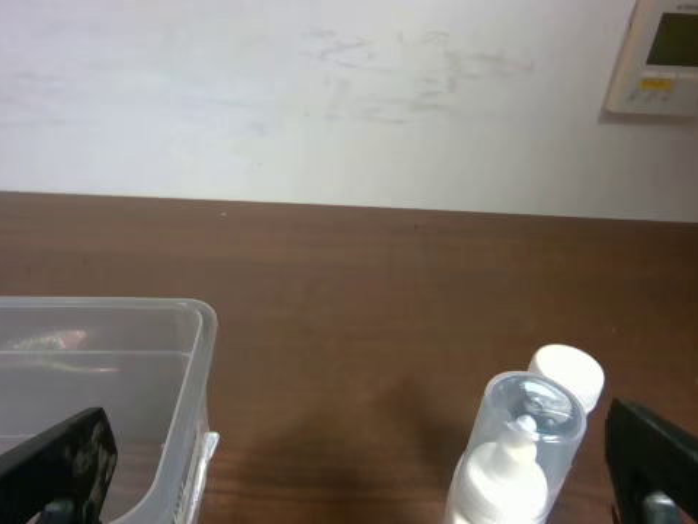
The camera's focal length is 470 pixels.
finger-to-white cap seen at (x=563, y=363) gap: 150 mm
